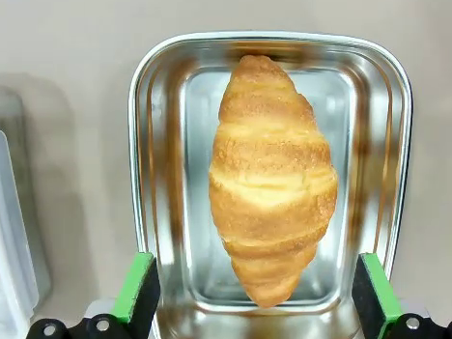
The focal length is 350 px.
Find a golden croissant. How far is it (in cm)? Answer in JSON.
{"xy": [272, 181], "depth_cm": 16.0}
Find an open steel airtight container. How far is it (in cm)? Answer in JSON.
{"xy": [154, 215], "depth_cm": 17.1}
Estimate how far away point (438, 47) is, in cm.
19.1
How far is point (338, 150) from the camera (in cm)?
20.3
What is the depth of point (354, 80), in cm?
18.8
